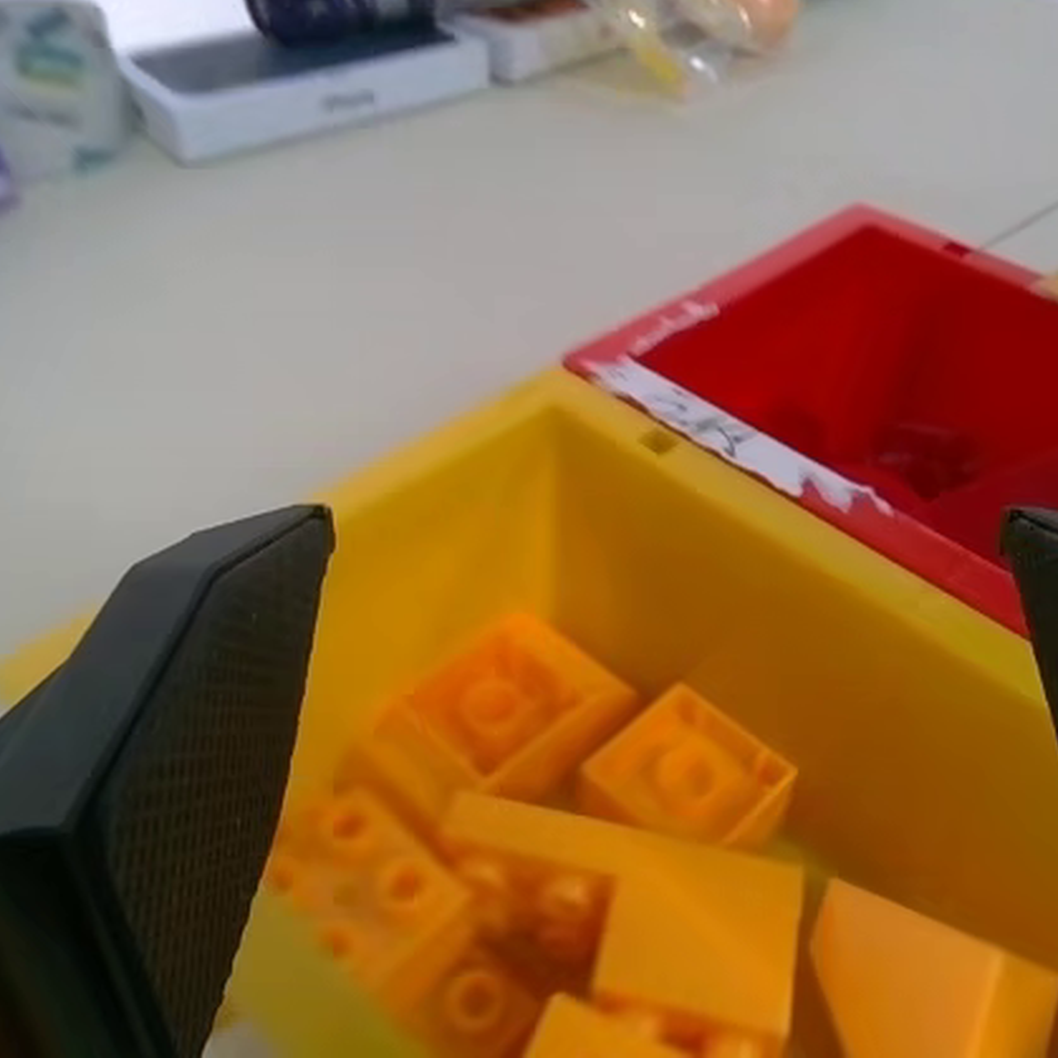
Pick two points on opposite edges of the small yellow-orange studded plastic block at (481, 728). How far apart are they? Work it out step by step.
Real size: about 3.6 cm
Edge pixels: (430, 674), (544, 796)
Size in pixels = sqrt((544 - 430)^2 + (796 - 674)^2) = 167 px
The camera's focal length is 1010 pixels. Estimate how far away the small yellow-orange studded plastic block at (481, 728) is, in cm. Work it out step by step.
Depth = focal length * real size / size in pixels = 1010 * 3.6 / 167 = 21.8 cm
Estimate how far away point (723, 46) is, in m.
0.63
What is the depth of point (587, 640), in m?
0.23
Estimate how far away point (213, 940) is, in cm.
7.1
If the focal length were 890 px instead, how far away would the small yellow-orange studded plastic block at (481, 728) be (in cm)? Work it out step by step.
Depth = focal length * real size / size in pixels = 890 * 3.6 / 167 = 19.2 cm
